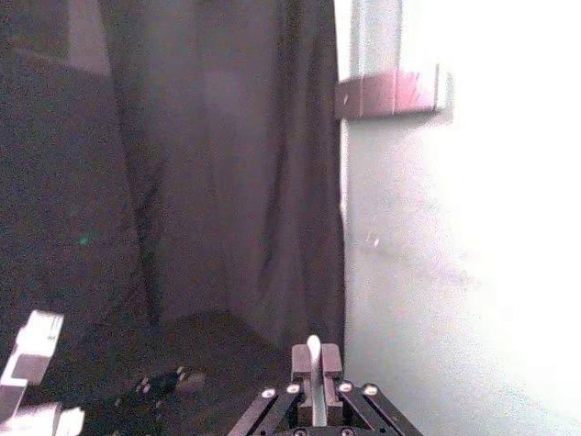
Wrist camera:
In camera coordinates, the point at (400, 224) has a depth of 32.2 inches.
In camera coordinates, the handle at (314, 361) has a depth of 5.9 inches.
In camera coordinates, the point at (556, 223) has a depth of 23.0 inches.
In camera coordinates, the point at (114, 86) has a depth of 27.7 inches.
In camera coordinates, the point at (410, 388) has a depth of 33.4 inches.
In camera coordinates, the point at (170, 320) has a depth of 34.1 inches.
